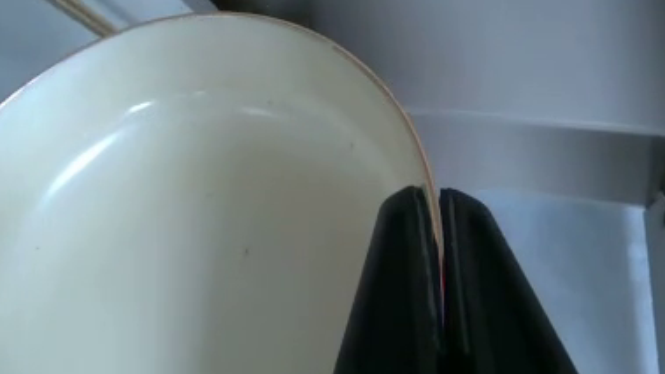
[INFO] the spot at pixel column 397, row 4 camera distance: 20.9in
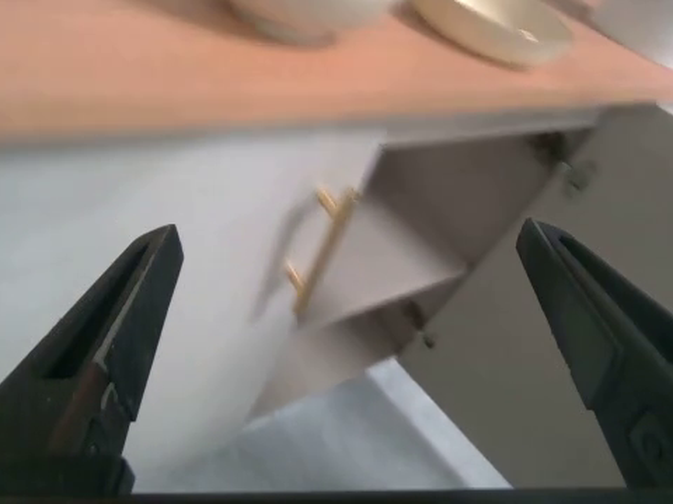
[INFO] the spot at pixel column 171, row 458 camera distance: 25.3in
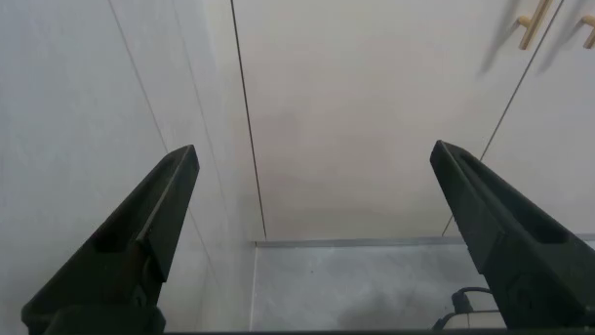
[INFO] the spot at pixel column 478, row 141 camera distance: 26.3in
